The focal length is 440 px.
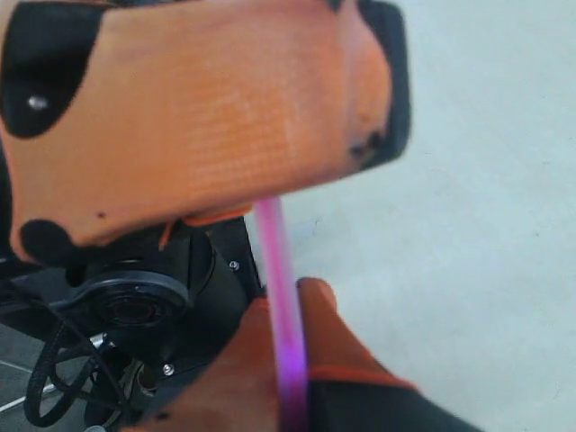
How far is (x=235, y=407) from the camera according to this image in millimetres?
64

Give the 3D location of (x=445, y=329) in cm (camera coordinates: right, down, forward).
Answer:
(13.0, 10.7, 36.3)

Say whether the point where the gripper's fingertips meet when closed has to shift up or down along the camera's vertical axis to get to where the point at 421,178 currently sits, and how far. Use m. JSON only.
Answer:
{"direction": "up", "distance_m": 0.055}

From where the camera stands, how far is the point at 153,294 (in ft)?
0.903

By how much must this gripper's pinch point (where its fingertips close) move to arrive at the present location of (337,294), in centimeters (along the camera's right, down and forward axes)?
(4.5, 5.4, 28.8)

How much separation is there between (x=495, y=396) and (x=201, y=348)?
9.12 inches

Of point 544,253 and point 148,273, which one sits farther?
point 544,253

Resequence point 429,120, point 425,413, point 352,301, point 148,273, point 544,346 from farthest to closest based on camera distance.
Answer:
1. point 429,120
2. point 352,301
3. point 544,346
4. point 148,273
5. point 425,413

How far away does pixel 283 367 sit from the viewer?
76 millimetres

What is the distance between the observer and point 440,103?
53.3cm

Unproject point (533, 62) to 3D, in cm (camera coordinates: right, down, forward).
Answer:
(29.7, -16.4, 53.9)

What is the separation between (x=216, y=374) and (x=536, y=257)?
383mm

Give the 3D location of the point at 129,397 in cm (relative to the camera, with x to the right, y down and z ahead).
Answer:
(-13.5, 17.0, 38.4)

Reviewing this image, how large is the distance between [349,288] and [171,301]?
0.183m

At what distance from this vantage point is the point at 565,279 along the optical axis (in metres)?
0.365

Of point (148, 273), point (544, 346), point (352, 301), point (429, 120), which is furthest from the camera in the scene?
point (429, 120)

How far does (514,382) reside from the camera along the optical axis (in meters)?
0.327

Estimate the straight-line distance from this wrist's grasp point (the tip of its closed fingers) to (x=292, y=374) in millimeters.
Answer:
45

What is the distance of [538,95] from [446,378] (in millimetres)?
340

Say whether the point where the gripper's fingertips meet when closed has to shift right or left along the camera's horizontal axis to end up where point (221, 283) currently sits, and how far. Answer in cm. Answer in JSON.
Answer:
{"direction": "left", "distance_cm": 5.3}

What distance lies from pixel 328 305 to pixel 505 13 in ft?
2.135

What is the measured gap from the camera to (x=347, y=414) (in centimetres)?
6.3

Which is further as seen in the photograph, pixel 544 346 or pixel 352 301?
pixel 352 301

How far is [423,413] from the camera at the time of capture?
6.3 cm

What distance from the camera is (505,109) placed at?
0.502m

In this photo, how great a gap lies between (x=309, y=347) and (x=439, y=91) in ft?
1.715

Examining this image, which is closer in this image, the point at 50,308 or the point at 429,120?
the point at 50,308
